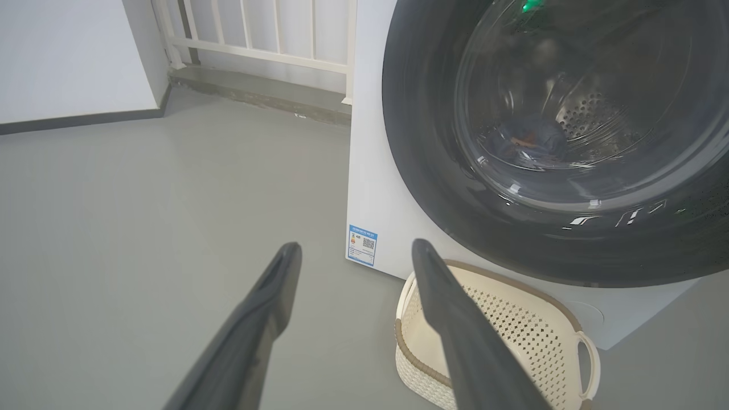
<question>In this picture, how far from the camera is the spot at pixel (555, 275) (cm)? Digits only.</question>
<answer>39.7</answer>
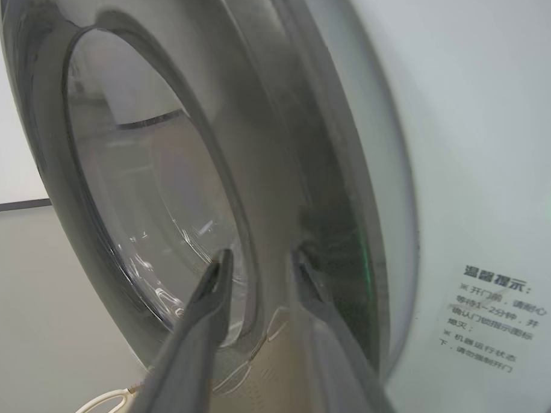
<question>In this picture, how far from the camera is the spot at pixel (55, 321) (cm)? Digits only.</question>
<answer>73.5</answer>
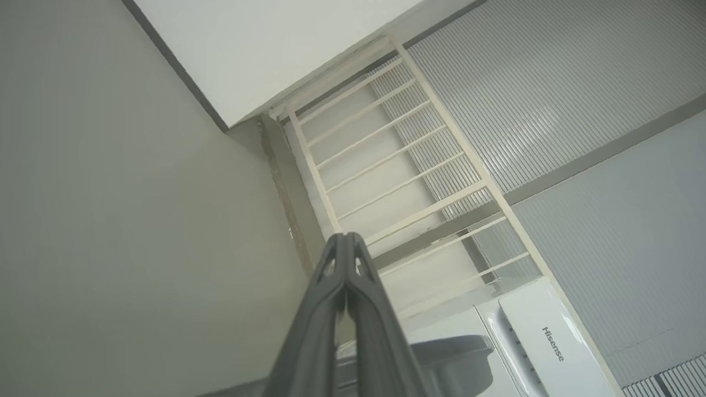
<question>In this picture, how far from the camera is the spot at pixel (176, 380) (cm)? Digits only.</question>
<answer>59.7</answer>
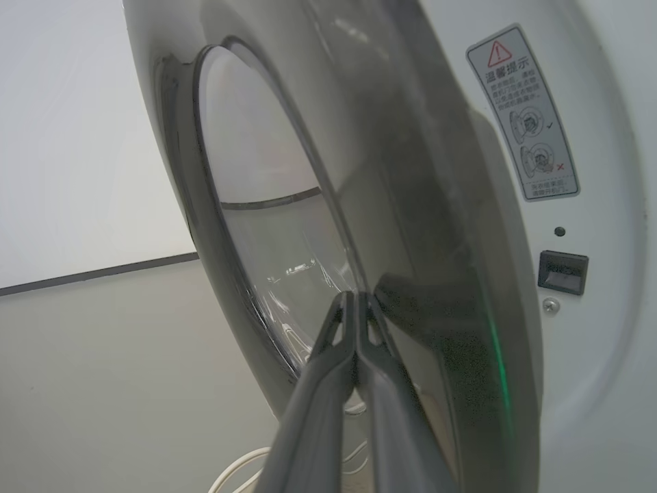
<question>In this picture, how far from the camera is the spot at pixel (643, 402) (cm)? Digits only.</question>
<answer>12.9</answer>
